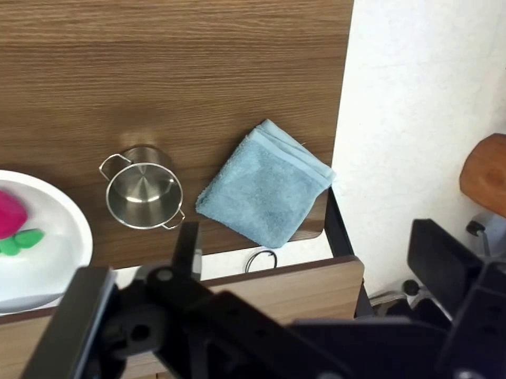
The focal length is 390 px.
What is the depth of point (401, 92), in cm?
146.5
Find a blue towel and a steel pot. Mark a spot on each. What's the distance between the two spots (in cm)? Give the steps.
Blue towel: at (266, 184), depth ~ 61.8 cm
Steel pot: at (144, 195), depth ~ 56.5 cm
Offset across the image ~ 18.4 cm
Depth offset = 61.8 - 56.5 = 5.3 cm
Straight-line distance = sqrt(offset across the image**2 + depth offset**2) = sqrt(18.4**2 + 5.3**2) = 19.1 cm
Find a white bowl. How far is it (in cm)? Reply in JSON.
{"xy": [56, 210], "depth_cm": 52.8}
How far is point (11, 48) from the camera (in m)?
0.460
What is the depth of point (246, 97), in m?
0.559
